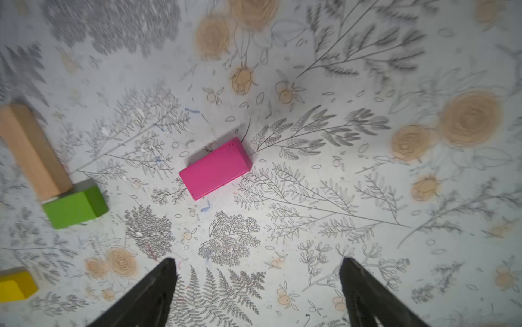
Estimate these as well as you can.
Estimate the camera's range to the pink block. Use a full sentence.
The image puts the pink block at a depth of 6.2 inches.

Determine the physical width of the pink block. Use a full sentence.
To grasp the pink block, the gripper must open about 1.1 inches.

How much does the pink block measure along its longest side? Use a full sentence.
The longest visible dimension of the pink block is 2.4 inches.

